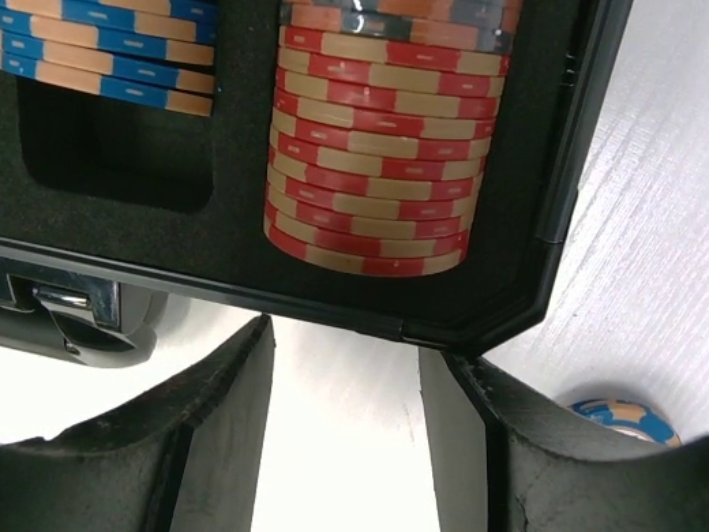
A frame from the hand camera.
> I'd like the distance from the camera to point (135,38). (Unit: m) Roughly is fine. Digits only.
0.08
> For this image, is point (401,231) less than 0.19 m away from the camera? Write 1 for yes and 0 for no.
1
